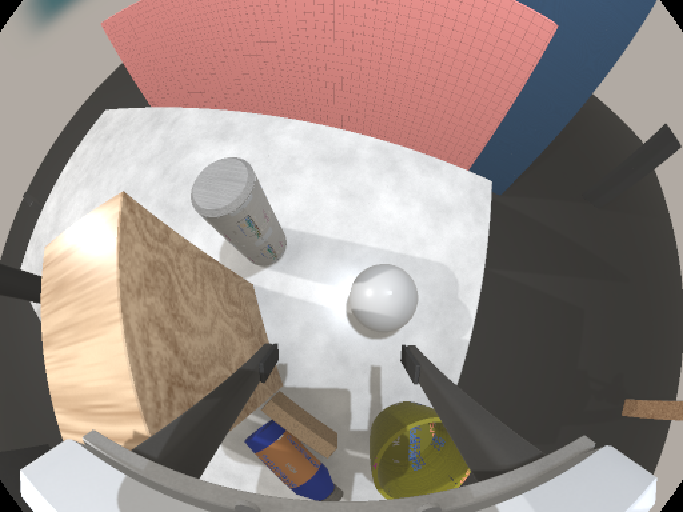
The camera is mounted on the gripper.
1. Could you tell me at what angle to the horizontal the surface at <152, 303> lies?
90 deg
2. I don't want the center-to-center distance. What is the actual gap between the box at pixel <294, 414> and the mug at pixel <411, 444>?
3.0 centimeters
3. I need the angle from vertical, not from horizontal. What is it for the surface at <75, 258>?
90 deg
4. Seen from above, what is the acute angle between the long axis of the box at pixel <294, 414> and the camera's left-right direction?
38 deg
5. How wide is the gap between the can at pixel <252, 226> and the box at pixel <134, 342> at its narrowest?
2.2 centimeters
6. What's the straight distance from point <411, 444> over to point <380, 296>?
17.6 centimeters
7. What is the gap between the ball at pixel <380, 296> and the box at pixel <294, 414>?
11.0 centimeters
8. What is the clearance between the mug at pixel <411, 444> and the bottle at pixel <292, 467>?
4.8 centimeters
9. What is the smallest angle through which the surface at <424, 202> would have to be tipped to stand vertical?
90 deg
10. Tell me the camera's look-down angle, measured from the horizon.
72 deg
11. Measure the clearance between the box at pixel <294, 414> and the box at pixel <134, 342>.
0.4 centimeters
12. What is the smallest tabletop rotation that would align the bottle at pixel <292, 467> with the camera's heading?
42 deg
